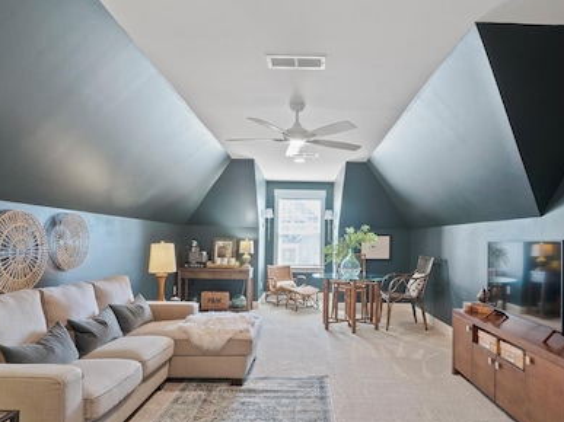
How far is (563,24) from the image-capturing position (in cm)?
267

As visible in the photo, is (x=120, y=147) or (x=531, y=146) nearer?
(x=531, y=146)

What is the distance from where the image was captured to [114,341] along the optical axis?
11.2 ft

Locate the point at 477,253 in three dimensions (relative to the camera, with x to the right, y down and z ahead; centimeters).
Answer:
(253, 56, 494)

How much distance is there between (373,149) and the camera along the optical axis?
6.14m

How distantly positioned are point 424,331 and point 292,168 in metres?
3.79

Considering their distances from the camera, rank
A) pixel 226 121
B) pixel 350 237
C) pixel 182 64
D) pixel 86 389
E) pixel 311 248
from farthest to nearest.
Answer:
pixel 311 248 > pixel 350 237 > pixel 226 121 > pixel 182 64 > pixel 86 389

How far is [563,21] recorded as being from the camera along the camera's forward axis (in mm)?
2637

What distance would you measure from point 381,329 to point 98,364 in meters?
4.17

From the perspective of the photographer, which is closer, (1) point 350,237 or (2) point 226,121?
(2) point 226,121

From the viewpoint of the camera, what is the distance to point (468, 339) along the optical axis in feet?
11.7

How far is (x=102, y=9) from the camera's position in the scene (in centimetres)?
273

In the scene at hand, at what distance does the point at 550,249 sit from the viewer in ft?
9.46

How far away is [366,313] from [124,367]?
435 cm

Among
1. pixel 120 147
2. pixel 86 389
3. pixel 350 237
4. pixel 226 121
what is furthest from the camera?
pixel 350 237

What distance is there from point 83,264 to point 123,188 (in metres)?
0.97

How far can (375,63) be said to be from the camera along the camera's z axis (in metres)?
3.33

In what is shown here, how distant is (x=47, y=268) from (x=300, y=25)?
2.99 meters

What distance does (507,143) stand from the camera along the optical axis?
10.8ft

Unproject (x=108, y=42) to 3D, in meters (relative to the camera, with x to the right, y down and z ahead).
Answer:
(-1.18, -1.15, 2.97)

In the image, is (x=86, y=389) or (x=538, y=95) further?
(x=538, y=95)

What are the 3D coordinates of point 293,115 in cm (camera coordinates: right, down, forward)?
(15, -107, 464)

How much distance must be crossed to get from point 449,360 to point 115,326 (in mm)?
3488
